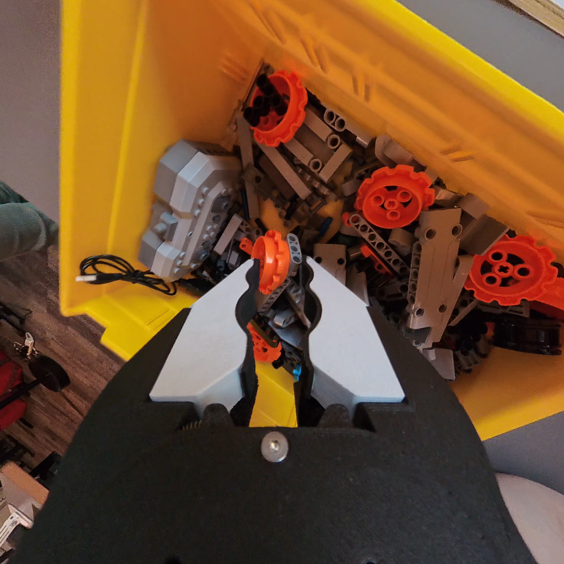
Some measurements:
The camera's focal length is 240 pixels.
**Guess how far the spot at column 48, row 261 is from the lens.**
1.535m

**Estimate the camera's range to the yellow bin @ column 128, row 91.**
0.111m

**Does the spot at column 334, row 62 sit beyond the 0.2m mark from the camera?**
no

